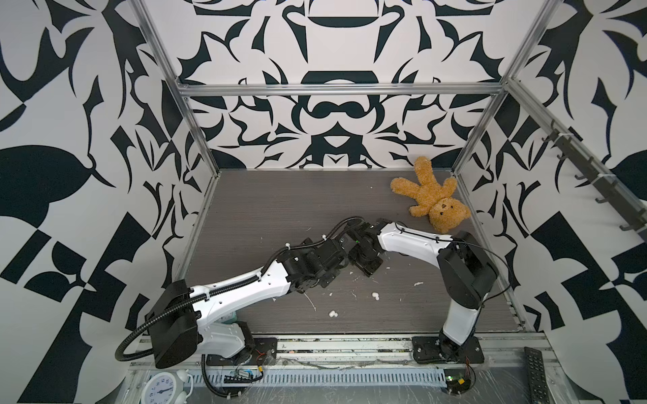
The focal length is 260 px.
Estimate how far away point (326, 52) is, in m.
0.873
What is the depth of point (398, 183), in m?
1.096
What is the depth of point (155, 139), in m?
0.850
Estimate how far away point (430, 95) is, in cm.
99.9
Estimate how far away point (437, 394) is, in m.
0.697
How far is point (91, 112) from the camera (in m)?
0.613
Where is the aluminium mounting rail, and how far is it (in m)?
(314, 349), 0.772 m
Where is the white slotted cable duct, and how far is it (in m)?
(402, 376), 0.723 m
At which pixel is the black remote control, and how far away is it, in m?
(538, 394), 0.686 m
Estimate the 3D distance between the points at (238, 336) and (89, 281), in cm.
37.4
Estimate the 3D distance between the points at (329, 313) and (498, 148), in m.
0.879
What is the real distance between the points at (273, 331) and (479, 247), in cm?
63.4
